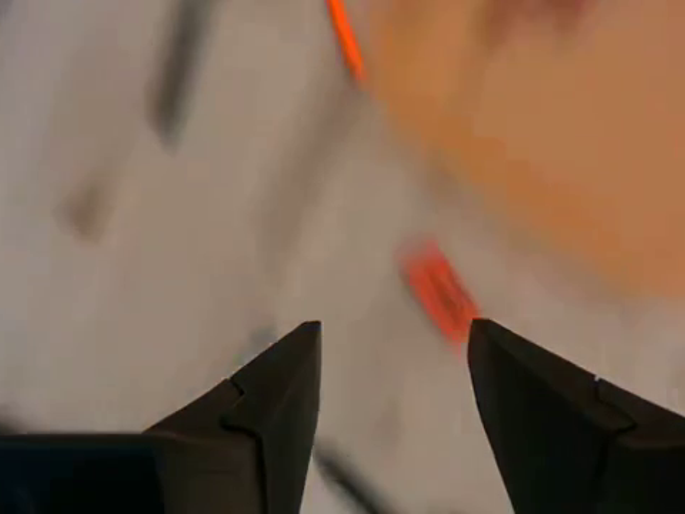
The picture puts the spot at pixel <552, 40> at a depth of 219 millimeters.
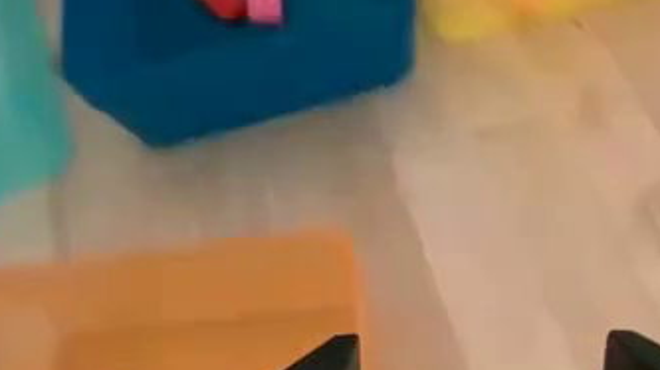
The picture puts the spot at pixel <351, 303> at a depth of 319 millimeters.
